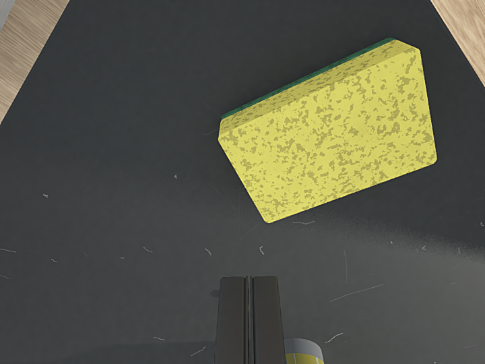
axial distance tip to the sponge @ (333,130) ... 2.4 inches
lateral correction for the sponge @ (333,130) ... Right
